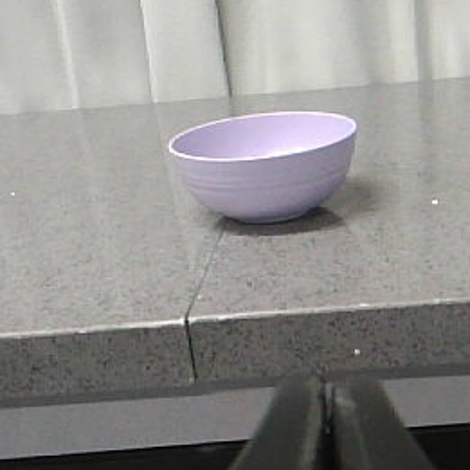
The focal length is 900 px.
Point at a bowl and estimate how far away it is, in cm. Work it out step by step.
Pixel: (262, 168)
Endpoints: (177, 167), (348, 167)
Span in the image = 348 - 177 = 171 px
Physical span ~ 11.5 cm
Distance from the camera = focal length * physical span / span in the image = 900 * 11.5 / 171 = 60.5 cm
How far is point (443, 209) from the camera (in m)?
0.62
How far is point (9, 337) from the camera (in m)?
0.49
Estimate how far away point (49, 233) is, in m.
0.66
